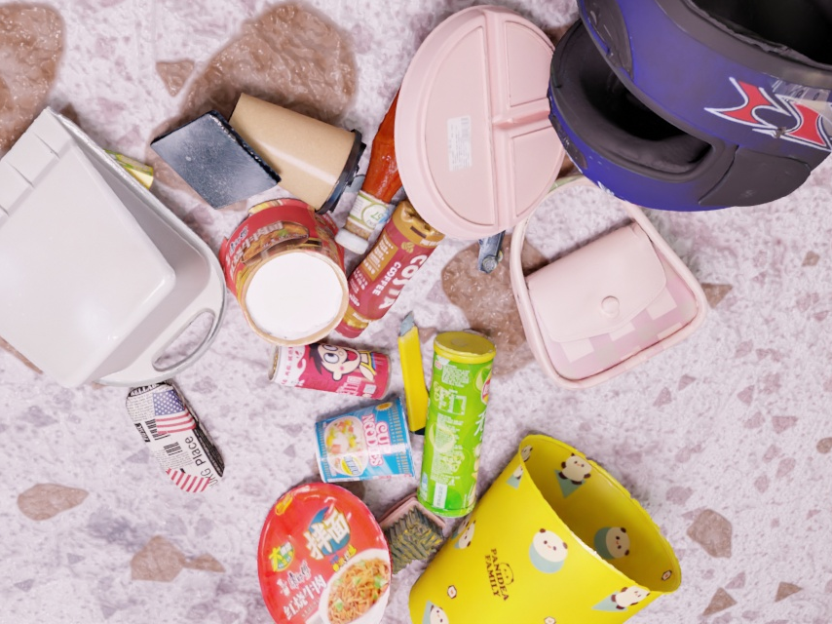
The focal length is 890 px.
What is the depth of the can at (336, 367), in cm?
101.3
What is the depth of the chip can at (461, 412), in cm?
104.9
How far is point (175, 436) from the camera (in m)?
1.010
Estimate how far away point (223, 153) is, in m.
0.865
